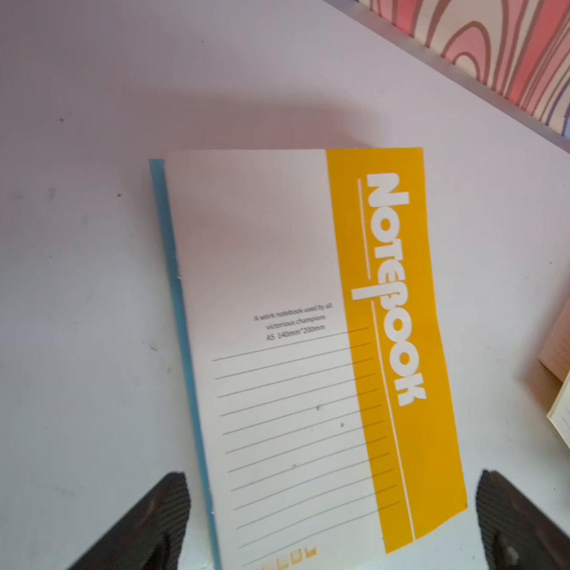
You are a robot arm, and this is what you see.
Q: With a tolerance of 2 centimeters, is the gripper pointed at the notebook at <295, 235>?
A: No
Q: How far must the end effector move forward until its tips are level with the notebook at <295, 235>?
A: 0.123 meters
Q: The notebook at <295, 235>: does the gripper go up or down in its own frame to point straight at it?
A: Up
